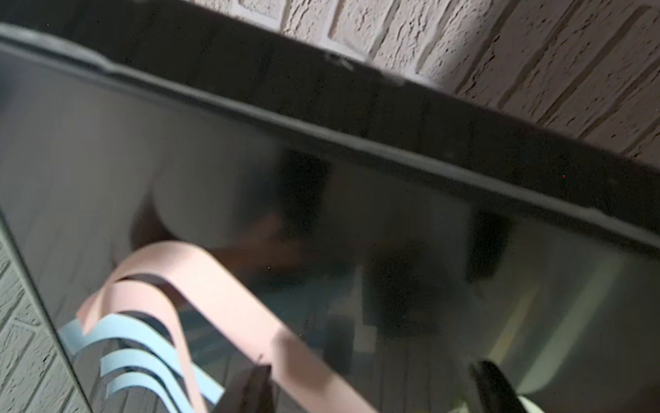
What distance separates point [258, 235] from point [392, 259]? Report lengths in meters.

0.022 meters

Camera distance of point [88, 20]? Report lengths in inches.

2.4 inches

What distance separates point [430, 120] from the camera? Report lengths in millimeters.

68 millimeters

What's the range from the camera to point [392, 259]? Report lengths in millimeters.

86 millimeters

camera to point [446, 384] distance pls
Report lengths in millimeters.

132 millimeters

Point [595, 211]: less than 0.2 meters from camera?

Yes

